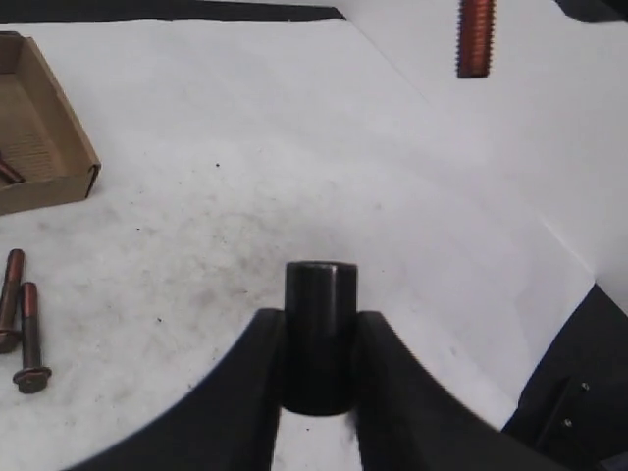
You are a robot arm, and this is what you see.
Tell me the distance from the viewpoint to the spot at (313,378). No need to be exact. Answer: 11 centimetres
The spot at (444,21) — depth? No need to be exact. Answer: 76 centimetres
Is the spot at (234,451) out past 10 centimetres from the camera? Answer: nope
If you measured straight from the spot at (436,198) to the spot at (96,242) with a ruler, what would you get? No need to be exact. Answer: 43 centimetres
From the camera, how far is the spot at (169,263)? No need to be exact. Answer: 40 centimetres
